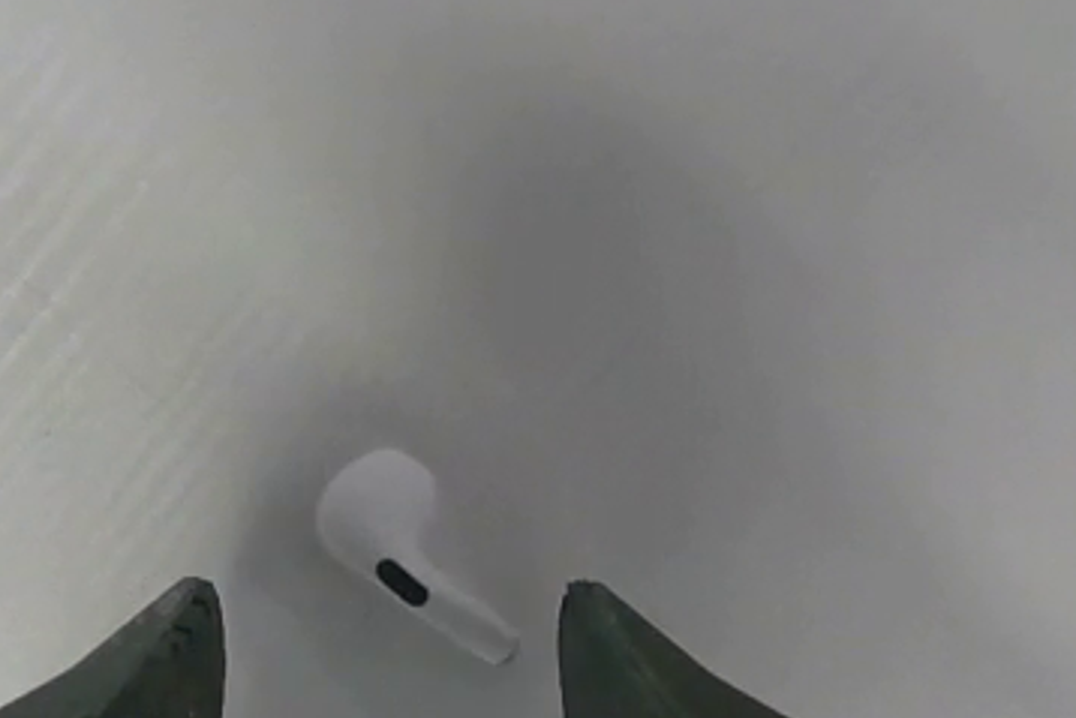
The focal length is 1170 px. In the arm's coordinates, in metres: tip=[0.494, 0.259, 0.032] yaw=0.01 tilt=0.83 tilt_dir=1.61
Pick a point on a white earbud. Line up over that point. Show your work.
White earbud: pixel (377, 509)
Going straight down, the gripper lands at: (396, 592)
Gap right in the picture ≈ -0.003 m
Gap up in the picture ≈ 0.011 m
Picture right, in the arm's axes = (cos(yaw), sin(yaw)) = (cos(0.01), sin(0.01)) = (1.000, 0.010)
Picture up, in the arm's axes = (-sin(yaw), cos(yaw)) = (-0.010, 1.000)
Move = gap right · picture right + gap up · picture up = -0.003 · (1.000, 0.010) + 0.011 · (-0.010, 1.000) = (-0.003, 0.011) m
Goal = tip + move = (0.494, 0.259) + (-0.003, 0.011) = (0.491, 0.270) m
Length of the move = √((-0.003)² + 0.011²) = 0.011 m
Lined up already (within 0.02 m)? 0.011 < 0.02, so yes
